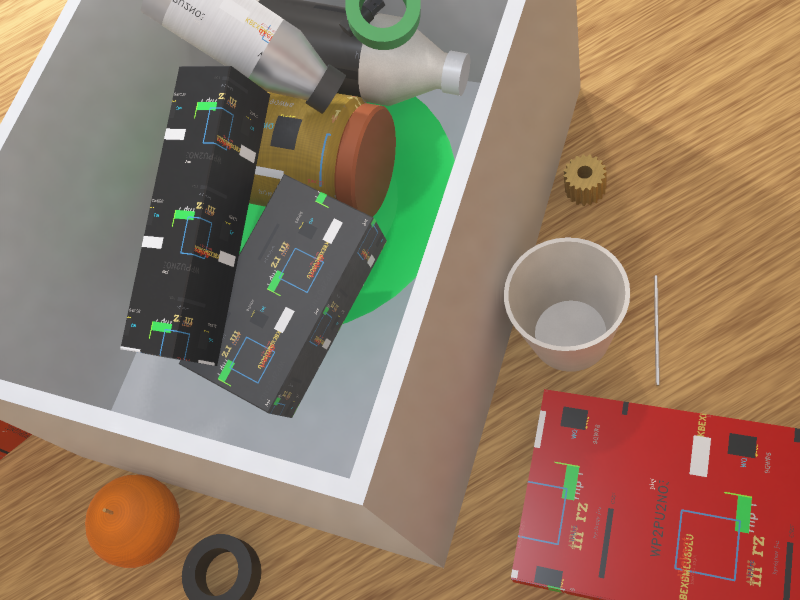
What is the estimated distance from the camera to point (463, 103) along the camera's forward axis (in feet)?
2.44

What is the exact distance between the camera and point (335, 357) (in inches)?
26.49

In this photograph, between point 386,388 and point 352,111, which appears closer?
point 386,388

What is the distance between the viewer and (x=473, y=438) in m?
0.60

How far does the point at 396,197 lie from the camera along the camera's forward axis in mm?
659

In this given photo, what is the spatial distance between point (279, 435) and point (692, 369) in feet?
0.99

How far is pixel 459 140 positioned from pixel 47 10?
1.569 feet

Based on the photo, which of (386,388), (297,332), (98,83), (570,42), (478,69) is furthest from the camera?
(478,69)

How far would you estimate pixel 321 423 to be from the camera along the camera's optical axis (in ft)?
2.14

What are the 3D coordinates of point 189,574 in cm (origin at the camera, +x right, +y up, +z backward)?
(-14.6, -19.1, -61.2)

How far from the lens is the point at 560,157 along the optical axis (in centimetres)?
70.4

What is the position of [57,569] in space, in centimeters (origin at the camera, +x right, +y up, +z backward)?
(-25.5, -20.1, -65.5)

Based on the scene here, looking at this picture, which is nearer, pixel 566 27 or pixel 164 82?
pixel 566 27

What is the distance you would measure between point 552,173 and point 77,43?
0.35m

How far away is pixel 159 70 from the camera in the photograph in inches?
26.30

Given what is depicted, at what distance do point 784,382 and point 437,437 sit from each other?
25.7 cm

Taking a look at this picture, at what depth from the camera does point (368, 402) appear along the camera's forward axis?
0.65 meters
